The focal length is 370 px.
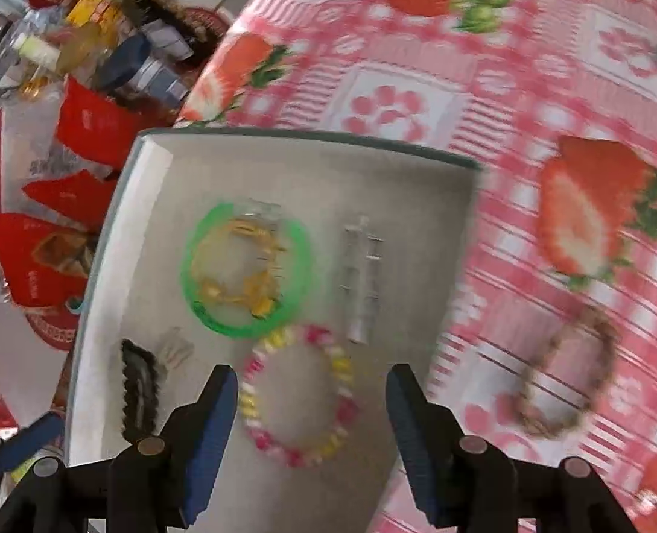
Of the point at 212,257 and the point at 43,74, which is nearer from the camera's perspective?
the point at 212,257

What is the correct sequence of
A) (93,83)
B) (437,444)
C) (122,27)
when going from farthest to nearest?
(122,27) > (93,83) > (437,444)

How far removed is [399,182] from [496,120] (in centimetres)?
6.6

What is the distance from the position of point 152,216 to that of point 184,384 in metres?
0.12

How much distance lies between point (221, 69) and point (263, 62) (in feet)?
0.10

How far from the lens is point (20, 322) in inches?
49.29

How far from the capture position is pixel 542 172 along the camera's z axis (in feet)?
0.53

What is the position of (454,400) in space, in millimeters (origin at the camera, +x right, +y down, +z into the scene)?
(59, 61, 158)

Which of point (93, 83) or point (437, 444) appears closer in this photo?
point (437, 444)

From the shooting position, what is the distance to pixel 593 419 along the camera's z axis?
131 millimetres

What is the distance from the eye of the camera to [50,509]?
0.158 ft

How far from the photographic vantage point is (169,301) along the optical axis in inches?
8.58

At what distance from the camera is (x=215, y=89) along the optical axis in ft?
0.79

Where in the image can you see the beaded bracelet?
(298, 395)

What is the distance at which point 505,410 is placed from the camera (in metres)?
0.15

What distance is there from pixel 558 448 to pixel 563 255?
92 mm

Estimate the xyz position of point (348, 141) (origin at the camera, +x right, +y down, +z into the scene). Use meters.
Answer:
(0.009, -0.057, 0.163)

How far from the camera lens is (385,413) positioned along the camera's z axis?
16.2 centimetres
